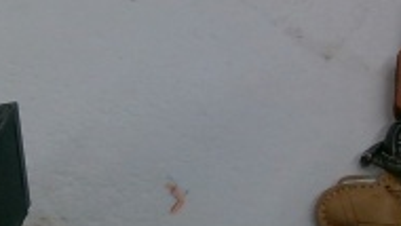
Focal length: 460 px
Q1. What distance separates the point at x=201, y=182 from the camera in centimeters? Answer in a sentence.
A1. From where the picture was taken, the point at x=201, y=182 is about 16.7 cm away.

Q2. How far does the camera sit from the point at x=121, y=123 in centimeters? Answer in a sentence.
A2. The camera sees the point at x=121, y=123 at a depth of 17.5 cm.

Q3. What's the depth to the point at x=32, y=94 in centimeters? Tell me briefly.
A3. The point at x=32, y=94 sits 17.8 cm from the camera.

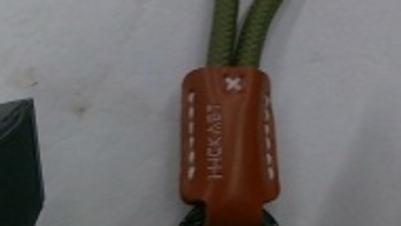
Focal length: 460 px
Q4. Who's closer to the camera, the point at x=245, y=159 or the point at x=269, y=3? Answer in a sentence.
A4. Of the point at x=245, y=159 and the point at x=269, y=3, nearest the camera position is the point at x=245, y=159.

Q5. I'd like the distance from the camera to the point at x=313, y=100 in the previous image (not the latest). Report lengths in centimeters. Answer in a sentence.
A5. The range from the camera to the point at x=313, y=100 in the previous image (not the latest) is 18.9 cm.

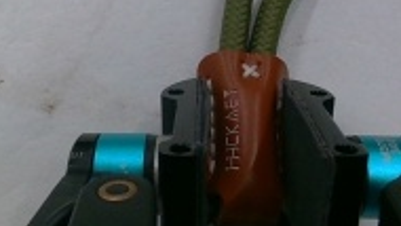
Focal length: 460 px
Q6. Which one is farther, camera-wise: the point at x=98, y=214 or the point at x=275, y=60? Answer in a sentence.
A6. Of the point at x=98, y=214 and the point at x=275, y=60, the camera is farther from the point at x=275, y=60.

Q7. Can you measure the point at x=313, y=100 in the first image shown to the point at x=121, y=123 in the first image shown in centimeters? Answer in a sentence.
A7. In the real scene, the point at x=313, y=100 in the first image shown and the point at x=121, y=123 in the first image shown are separated by 7.8 cm, point to point.

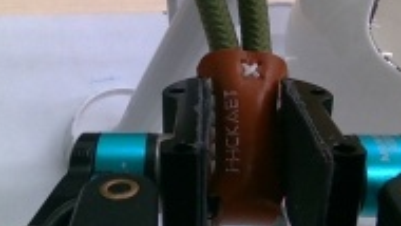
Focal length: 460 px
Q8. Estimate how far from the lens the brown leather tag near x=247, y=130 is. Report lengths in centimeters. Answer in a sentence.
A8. From where the picture was taken, the brown leather tag near x=247, y=130 is about 10.4 cm away.

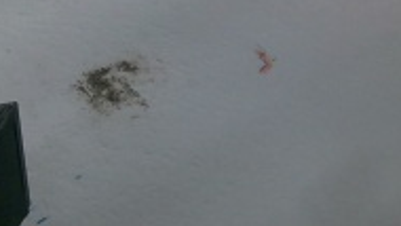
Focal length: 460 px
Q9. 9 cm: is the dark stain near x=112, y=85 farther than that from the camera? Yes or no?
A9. Yes.

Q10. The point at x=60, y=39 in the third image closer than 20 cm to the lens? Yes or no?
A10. Yes.

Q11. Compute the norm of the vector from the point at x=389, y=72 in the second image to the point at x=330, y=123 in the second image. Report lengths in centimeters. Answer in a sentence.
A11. The distance separating the point at x=389, y=72 in the second image and the point at x=330, y=123 in the second image is roughly 2.4 cm.

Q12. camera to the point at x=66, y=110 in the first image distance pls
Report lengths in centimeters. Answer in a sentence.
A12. The camera sees the point at x=66, y=110 in the first image at a depth of 17.6 cm.

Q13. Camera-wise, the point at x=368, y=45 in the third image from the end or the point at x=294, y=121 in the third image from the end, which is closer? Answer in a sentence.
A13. Between the point at x=368, y=45 in the third image from the end and the point at x=294, y=121 in the third image from the end, the one closer to the camera is the point at x=294, y=121 in the third image from the end.

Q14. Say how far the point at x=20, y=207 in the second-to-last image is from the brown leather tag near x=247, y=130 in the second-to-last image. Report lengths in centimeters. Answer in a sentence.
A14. The actual distance between the point at x=20, y=207 in the second-to-last image and the brown leather tag near x=247, y=130 in the second-to-last image is close to 13.1 cm.

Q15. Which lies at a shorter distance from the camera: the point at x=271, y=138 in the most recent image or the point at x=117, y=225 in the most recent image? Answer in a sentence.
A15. Of the point at x=271, y=138 in the most recent image and the point at x=117, y=225 in the most recent image, nearest the camera position is the point at x=117, y=225 in the most recent image.

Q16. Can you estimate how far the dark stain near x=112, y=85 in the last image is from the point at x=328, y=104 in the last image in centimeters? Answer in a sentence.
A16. The distance of the point at x=328, y=104 in the last image from the dark stain near x=112, y=85 in the last image is about 7.6 cm.

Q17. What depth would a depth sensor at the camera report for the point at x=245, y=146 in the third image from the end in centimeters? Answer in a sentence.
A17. From the lens, the point at x=245, y=146 in the third image from the end is about 8.8 cm away.

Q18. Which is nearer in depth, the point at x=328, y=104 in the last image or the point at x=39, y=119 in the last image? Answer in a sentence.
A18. Depth-wise, of the point at x=328, y=104 in the last image and the point at x=39, y=119 in the last image, the nearer is the point at x=39, y=119 in the last image.

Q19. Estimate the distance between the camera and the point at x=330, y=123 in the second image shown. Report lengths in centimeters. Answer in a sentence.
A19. From where the picture was taken, the point at x=330, y=123 in the second image shown is about 12.6 cm away.

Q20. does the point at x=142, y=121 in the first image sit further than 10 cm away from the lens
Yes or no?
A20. Yes.

